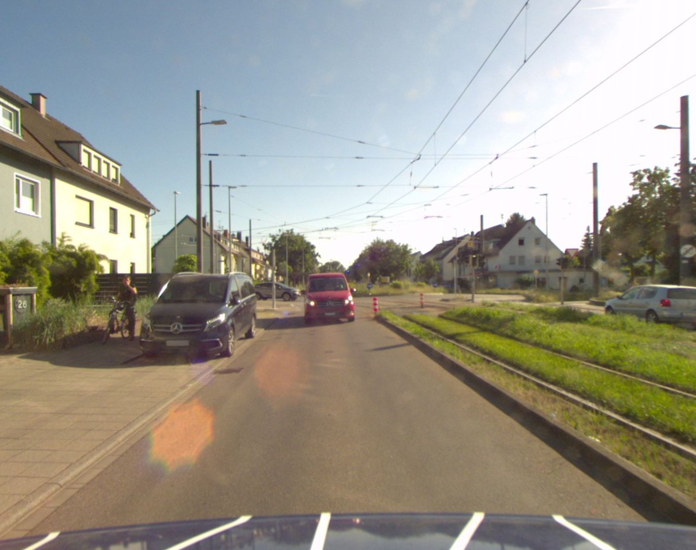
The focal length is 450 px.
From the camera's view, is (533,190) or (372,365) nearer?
(372,365)

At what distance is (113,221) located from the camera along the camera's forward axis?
24868 mm

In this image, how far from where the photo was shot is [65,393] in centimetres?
679

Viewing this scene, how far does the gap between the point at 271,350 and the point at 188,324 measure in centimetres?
278

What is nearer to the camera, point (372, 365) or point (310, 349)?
point (372, 365)

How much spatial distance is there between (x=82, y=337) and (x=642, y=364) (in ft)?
38.6

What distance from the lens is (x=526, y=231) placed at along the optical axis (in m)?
70.0

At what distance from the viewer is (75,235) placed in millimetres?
20775

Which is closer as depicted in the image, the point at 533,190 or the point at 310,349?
the point at 310,349

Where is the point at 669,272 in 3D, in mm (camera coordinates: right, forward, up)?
(16741, 24618, 75)

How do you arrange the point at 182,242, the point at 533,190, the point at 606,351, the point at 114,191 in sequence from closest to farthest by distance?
the point at 606,351
the point at 533,190
the point at 114,191
the point at 182,242

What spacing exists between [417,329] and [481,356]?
191 inches

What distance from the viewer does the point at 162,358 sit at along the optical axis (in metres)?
8.87

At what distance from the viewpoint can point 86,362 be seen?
9295 mm

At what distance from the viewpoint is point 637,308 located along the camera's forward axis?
16036 millimetres

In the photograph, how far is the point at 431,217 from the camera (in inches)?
1201

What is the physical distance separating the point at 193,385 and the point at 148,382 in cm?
88

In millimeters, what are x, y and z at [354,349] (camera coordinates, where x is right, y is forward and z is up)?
(106, 11110, -1839)

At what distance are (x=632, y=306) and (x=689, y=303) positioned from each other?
6.78 ft

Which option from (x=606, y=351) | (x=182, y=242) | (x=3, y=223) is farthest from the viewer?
(x=182, y=242)

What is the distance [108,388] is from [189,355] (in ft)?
6.42

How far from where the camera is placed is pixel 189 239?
227 ft

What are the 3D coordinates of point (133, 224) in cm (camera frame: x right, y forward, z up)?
(-1341, 2762, 310)
